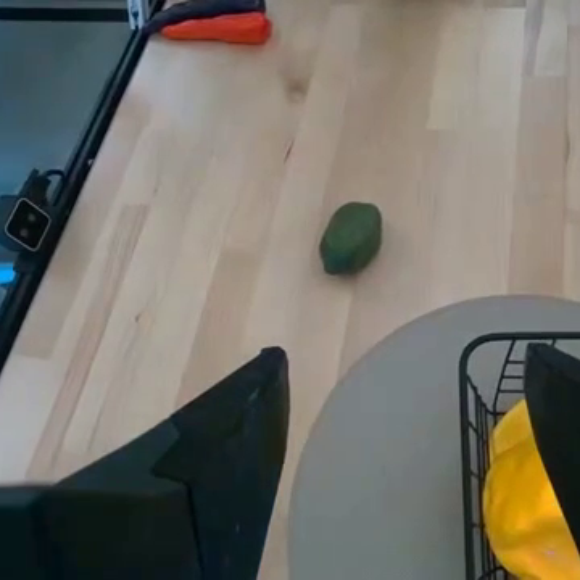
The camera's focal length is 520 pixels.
To grasp the avocado, the jaws have to slide left.
The gripper's remaining advance to be level with the avocado is 0.36 metres.
